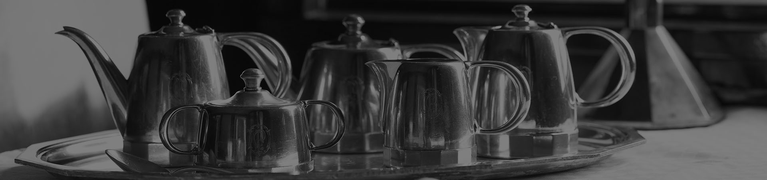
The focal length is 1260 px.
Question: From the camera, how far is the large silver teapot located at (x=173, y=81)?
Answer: 120.4 cm

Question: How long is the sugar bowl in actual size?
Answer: 16.0 cm

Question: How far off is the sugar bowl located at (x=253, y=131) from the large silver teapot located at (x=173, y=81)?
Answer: 14.4 cm

